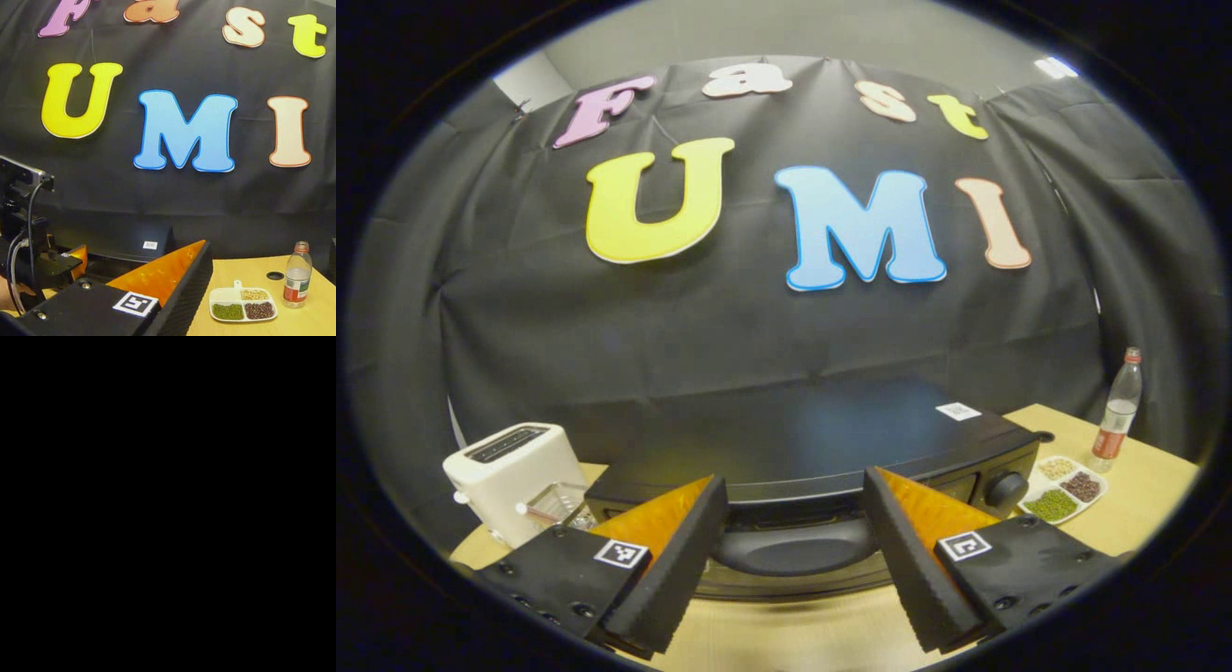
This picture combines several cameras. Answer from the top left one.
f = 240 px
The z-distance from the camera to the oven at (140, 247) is 492 mm.
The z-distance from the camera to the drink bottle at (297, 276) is 405 mm.
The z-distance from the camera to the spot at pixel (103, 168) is 785 mm.
